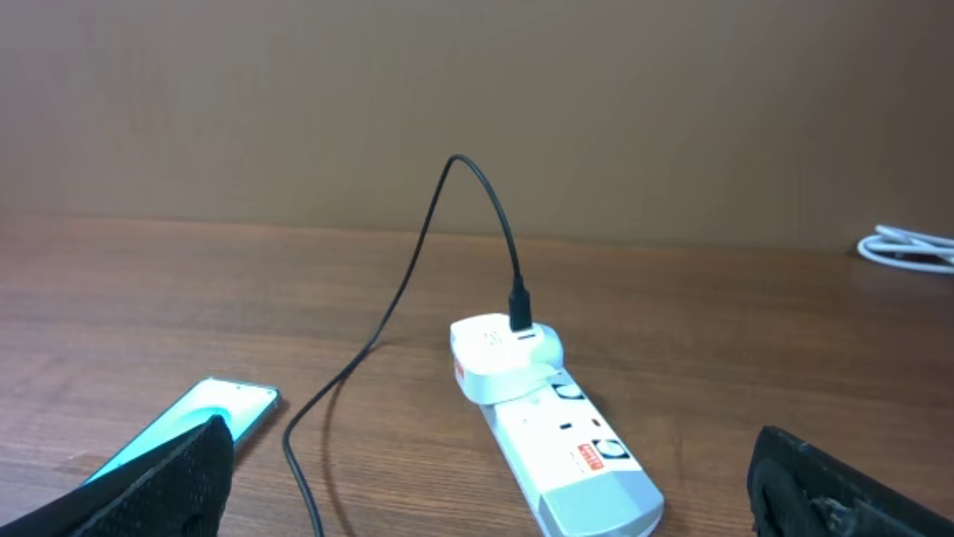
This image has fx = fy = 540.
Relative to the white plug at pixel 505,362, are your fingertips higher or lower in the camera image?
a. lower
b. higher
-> a
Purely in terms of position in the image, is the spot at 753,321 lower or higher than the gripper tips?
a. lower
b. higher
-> b
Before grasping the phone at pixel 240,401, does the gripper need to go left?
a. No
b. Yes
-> b
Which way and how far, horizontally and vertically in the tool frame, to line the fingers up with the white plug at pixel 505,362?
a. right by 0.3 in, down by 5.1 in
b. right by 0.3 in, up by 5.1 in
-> a
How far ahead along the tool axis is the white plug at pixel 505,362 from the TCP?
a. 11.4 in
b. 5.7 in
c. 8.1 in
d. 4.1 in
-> c
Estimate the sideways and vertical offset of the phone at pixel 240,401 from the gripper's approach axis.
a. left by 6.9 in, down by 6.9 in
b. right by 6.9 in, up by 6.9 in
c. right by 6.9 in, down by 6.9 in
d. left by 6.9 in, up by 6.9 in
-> a
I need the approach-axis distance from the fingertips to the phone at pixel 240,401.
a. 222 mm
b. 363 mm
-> a
